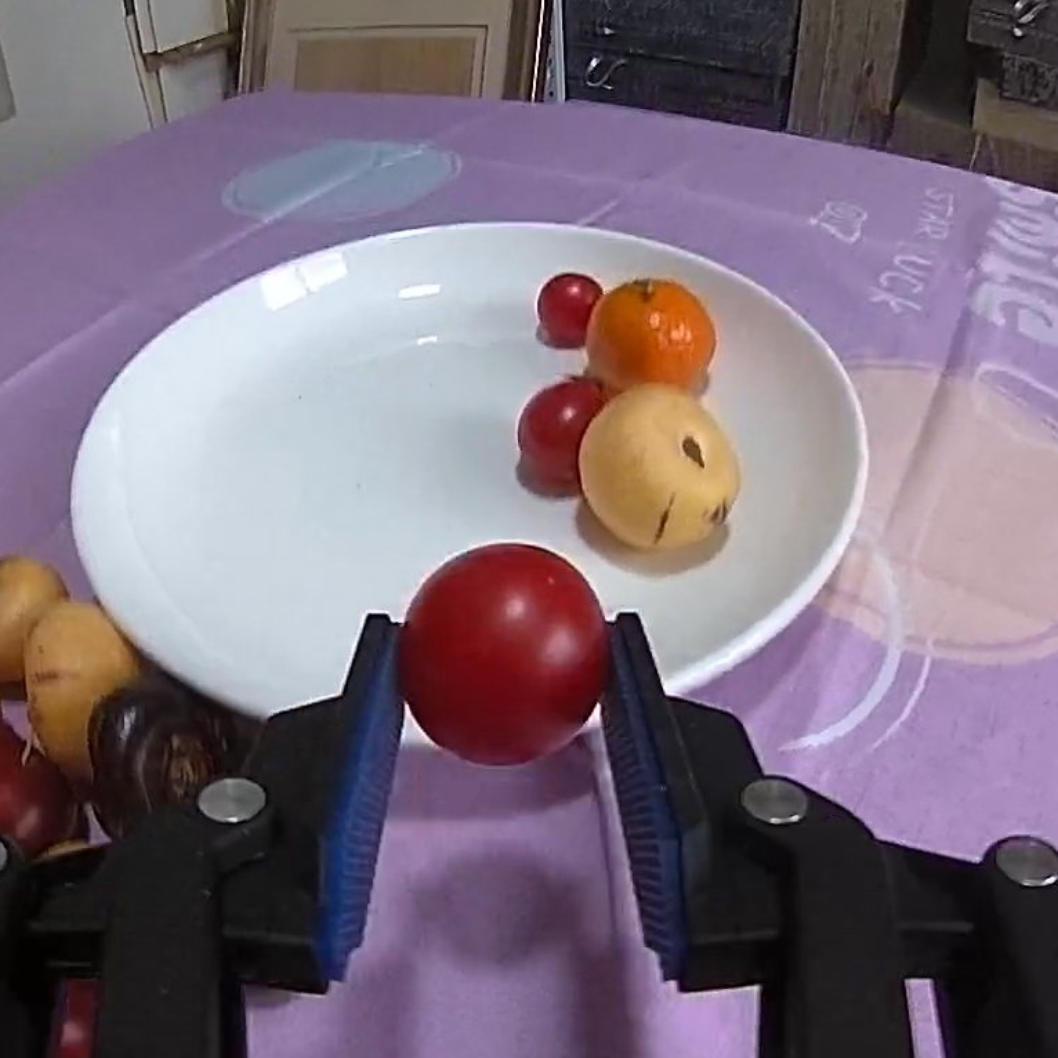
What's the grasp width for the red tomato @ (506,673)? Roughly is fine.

3 centimetres

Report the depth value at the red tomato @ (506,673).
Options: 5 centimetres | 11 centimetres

11 centimetres

